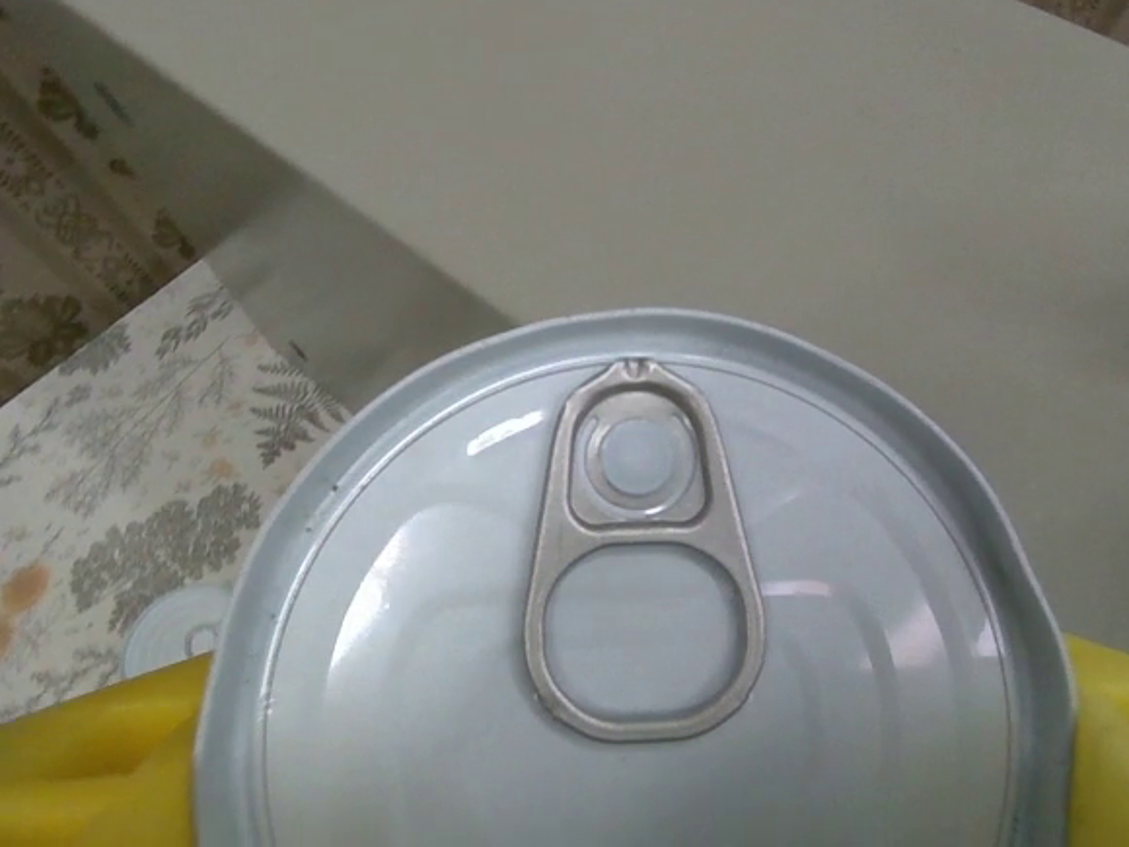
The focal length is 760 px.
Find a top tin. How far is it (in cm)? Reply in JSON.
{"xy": [647, 579], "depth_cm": 7.5}
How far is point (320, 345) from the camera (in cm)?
44.6
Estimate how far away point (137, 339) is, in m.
0.611
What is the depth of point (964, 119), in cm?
23.7
